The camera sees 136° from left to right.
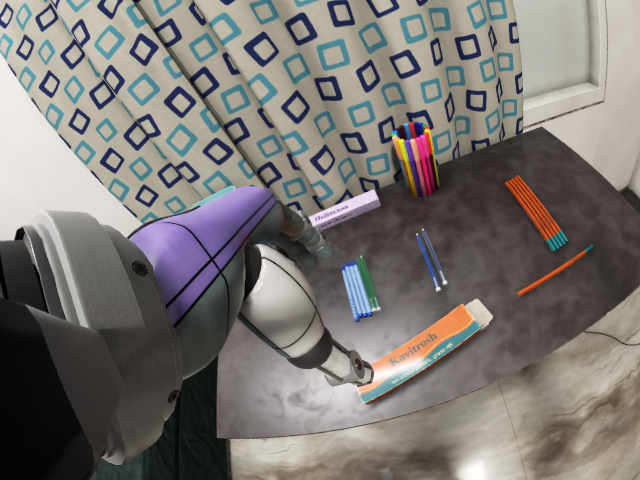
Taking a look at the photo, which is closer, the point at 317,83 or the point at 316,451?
the point at 317,83

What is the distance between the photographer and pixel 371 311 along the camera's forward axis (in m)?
0.404

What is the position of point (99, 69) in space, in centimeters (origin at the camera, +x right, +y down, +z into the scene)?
(-39.9, -30.9, 29.9)

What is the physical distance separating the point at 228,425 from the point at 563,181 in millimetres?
777

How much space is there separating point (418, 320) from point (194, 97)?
0.516 meters

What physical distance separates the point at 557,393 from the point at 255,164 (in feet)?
4.190

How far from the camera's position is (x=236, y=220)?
0.299 ft

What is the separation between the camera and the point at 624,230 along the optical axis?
9.92 inches

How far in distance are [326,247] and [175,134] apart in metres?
0.404

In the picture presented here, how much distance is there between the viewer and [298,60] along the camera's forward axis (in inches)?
15.88

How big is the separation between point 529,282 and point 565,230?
13.1cm

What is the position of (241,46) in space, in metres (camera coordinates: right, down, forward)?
(-0.124, -0.305, 0.335)

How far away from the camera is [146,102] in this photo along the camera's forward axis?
0.365 m

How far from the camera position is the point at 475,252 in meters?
0.388

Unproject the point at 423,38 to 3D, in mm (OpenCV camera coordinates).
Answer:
(179, -348, 348)

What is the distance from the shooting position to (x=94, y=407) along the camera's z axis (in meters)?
0.013

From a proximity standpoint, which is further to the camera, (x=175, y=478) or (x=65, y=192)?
(x=175, y=478)

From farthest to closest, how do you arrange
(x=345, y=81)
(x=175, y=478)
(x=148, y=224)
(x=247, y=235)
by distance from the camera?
(x=175, y=478) > (x=345, y=81) > (x=247, y=235) > (x=148, y=224)

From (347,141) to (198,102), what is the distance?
30.1cm

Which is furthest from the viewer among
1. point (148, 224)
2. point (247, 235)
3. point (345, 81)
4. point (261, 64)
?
point (345, 81)

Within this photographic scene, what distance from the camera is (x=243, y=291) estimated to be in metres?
0.081

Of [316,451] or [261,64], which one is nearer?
[261,64]

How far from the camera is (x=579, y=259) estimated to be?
285 millimetres
